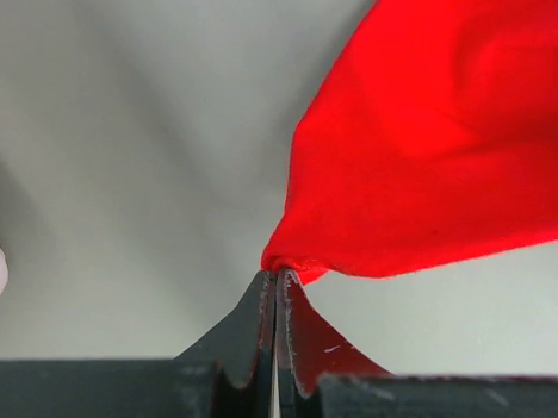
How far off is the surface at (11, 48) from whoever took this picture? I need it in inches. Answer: 7.3
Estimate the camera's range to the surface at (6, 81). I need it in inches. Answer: 7.5
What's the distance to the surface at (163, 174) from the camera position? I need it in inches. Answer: 7.8
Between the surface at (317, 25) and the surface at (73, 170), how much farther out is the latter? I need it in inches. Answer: 1.3
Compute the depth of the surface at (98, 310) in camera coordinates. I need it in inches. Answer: 9.0
